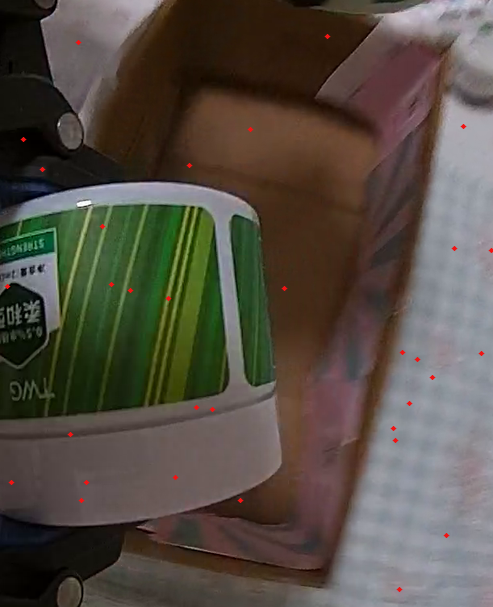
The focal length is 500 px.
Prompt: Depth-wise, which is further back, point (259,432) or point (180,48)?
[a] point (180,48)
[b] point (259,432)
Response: [a]

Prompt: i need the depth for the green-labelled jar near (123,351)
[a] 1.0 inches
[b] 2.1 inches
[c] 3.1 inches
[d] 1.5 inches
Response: [c]

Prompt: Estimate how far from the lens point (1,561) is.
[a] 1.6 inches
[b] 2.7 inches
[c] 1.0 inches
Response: [b]

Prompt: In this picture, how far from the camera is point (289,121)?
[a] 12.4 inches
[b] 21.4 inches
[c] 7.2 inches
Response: [a]

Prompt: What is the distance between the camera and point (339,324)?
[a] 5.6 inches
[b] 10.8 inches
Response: [b]

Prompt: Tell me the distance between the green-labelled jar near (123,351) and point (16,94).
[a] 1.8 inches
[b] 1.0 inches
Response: [a]

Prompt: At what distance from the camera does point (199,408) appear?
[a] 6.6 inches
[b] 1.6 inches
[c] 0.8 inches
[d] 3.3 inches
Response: [d]

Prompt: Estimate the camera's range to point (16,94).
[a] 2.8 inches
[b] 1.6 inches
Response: [a]

